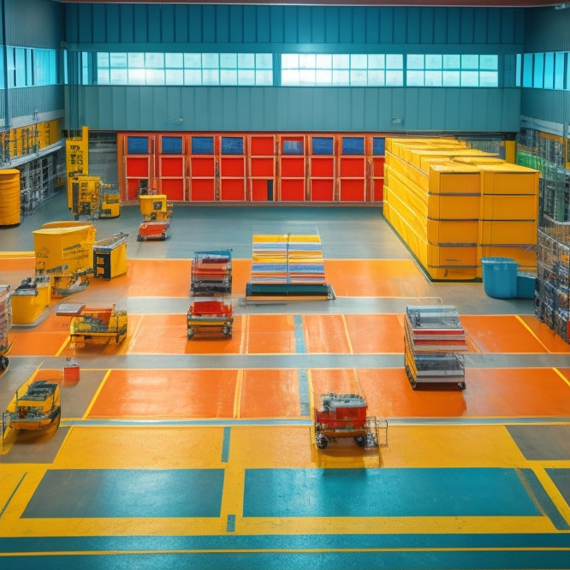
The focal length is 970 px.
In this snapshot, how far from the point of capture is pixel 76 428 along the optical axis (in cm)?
1590

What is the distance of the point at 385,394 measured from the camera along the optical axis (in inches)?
696

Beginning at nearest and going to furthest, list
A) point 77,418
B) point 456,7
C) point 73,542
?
point 73,542
point 77,418
point 456,7

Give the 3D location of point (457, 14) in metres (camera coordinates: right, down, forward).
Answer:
(7.56, -11.87, 42.68)

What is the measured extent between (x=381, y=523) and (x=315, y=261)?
1315cm

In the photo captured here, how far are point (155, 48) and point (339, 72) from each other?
319 inches

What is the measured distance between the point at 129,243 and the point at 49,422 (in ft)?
57.9

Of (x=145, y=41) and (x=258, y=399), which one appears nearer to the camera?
(x=258, y=399)

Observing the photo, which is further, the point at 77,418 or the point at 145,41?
the point at 145,41

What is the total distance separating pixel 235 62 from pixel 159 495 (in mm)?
32054

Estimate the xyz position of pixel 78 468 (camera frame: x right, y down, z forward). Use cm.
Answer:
(-304, 270, 1430)

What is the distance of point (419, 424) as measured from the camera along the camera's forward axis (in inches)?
637

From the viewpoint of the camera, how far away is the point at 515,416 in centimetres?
1657

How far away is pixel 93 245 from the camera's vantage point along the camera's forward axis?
2766 centimetres

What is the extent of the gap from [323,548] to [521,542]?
2.47 metres

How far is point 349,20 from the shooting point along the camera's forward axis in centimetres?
4225

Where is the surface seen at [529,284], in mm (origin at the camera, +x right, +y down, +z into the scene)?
(6305, -11, 25104)

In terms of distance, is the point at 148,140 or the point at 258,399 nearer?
the point at 258,399

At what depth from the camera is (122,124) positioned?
142ft

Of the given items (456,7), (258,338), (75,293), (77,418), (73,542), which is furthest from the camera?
(456,7)

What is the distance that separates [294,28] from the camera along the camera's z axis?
139ft

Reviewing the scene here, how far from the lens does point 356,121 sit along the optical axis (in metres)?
43.0

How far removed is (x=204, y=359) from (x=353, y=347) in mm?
3226
